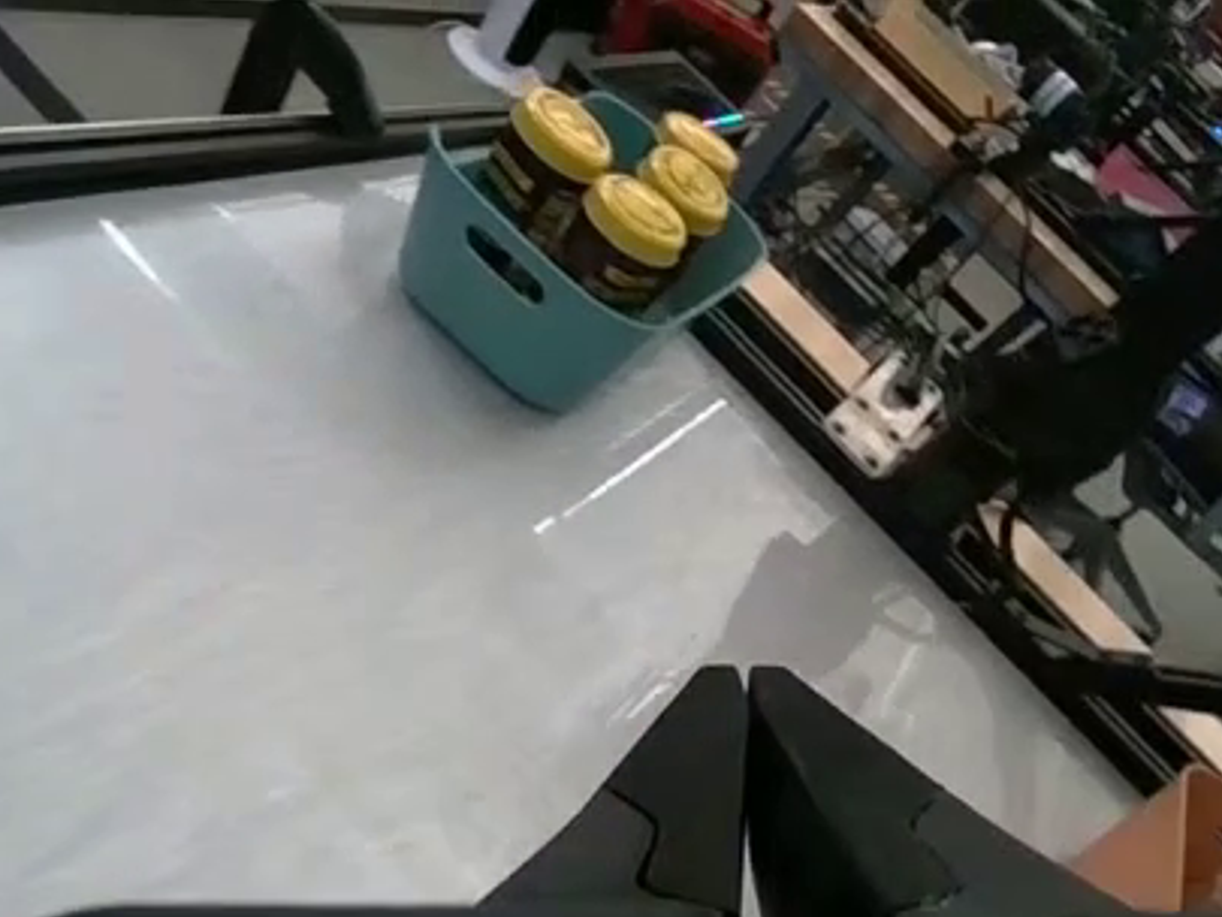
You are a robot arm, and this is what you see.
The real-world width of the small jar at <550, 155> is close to 4.5 cm.
